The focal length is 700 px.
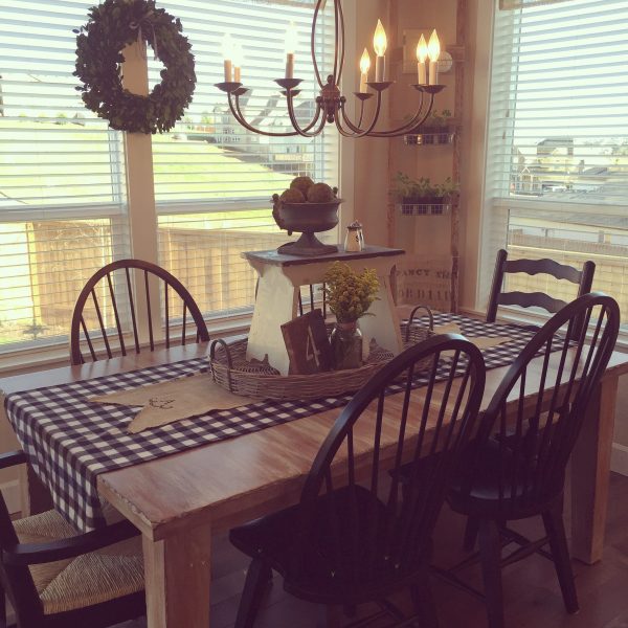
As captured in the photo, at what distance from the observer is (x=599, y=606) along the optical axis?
7.14ft

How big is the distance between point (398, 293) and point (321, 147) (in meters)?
0.85

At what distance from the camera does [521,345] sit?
235 cm

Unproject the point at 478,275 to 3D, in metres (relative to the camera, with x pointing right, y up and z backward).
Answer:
(0.85, 0.20, -3.62)

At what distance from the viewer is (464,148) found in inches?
140

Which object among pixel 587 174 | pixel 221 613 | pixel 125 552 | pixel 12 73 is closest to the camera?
pixel 125 552

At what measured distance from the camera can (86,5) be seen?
2.72 m

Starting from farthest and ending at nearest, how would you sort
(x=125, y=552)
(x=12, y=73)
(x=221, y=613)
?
(x=12, y=73) → (x=221, y=613) → (x=125, y=552)

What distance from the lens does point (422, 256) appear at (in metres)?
3.58

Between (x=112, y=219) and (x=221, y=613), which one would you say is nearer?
(x=221, y=613)

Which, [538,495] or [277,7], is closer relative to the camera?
[538,495]

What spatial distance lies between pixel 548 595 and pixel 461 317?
1.03 m

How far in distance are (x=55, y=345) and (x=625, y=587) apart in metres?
2.27

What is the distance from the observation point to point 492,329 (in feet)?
8.44

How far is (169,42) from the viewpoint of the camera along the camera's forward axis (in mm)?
2791

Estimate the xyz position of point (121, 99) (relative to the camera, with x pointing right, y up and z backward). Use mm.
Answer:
(-753, 839, -2744)

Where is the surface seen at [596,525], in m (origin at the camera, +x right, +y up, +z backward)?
(0.95, -0.71, -2.36)

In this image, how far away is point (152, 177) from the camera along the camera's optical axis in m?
2.99

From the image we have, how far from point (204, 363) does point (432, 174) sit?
199 cm

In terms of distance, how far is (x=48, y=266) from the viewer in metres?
2.81

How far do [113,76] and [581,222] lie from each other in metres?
2.10

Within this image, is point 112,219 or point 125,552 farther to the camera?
point 112,219

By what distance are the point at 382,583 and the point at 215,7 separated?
2551 mm
